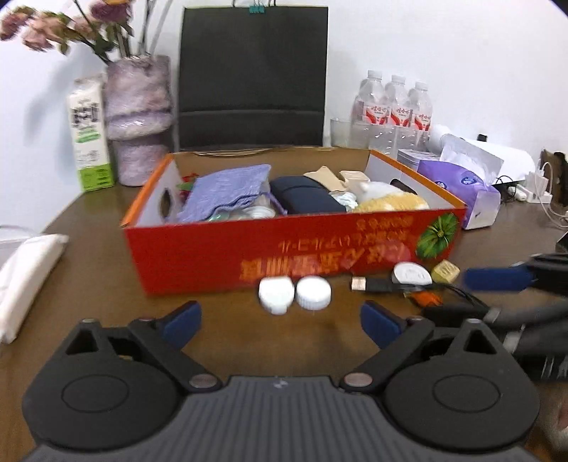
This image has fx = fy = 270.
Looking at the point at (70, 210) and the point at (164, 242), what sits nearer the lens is the point at (164, 242).
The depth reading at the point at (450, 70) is forty-eight centimetres.
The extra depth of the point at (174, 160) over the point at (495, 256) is eight centimetres.
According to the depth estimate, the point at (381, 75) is forty-six centimetres from the camera.
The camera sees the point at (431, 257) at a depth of twenty-five centimetres.
